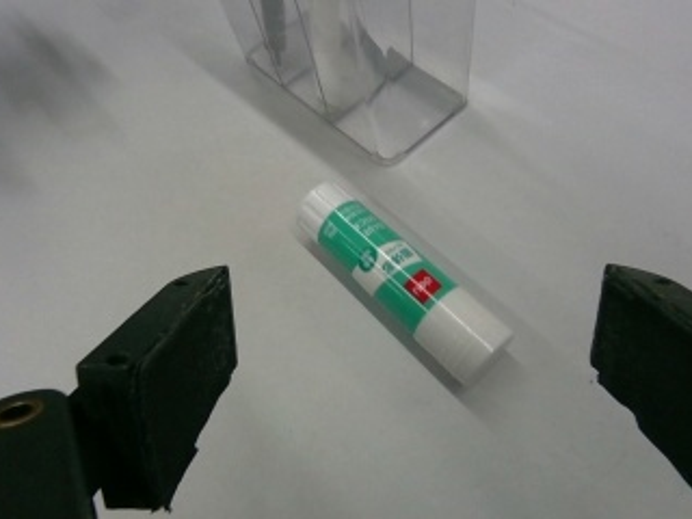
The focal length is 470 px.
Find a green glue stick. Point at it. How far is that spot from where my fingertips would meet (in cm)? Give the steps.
Where the fingertips would meet: pixel (410, 295), depth ~ 11.2 cm
Green glue stick: pixel (461, 334), depth ~ 15.8 cm
Ahead = object depth - fingertip depth = 15.8 - 11.2 = 4.6 cm
Right of the fingertips ~ 2.1 cm
Down from the fingertips ~ 1.7 cm
Distance = sqrt(ahead**2 + right**2 + down**2) = sqrt(4.6**2 + 2.1**2 + 1.7**2) = 5.3 cm
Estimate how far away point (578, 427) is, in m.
0.162
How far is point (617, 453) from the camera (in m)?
0.157
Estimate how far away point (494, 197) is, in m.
0.209
